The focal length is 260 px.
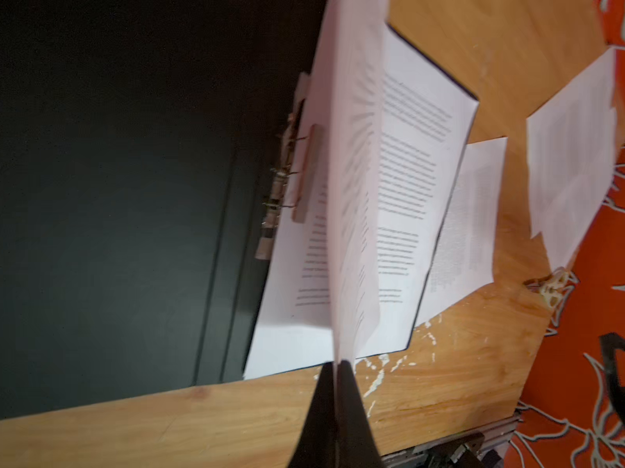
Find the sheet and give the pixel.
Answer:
(352, 162)

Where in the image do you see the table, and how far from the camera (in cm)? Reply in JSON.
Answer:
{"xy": [196, 417], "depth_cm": 23.0}

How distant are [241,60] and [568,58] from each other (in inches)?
19.42

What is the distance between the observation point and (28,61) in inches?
5.39

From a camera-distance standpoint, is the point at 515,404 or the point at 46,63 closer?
the point at 46,63

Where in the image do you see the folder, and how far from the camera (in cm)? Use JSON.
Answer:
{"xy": [115, 182], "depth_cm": 16.4}

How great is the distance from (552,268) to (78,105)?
75.2 cm

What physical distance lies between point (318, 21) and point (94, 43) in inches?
5.44

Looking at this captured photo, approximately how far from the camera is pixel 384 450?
15.07 inches

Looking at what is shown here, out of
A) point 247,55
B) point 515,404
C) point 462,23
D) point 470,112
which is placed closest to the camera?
point 247,55

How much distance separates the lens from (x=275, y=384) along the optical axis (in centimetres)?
25.9

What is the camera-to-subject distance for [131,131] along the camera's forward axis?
0.528 ft

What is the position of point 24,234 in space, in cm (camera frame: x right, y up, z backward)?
(-15.3, 0.0, -15.4)

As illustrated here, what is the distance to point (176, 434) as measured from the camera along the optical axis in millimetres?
226

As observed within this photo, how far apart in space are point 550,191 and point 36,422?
2.208 ft

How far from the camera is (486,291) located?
0.412 meters

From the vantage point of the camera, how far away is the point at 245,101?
0.183 meters

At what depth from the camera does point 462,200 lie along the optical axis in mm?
322

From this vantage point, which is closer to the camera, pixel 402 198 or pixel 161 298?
pixel 161 298

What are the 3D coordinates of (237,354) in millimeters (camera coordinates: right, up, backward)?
(-62, -95, -231)
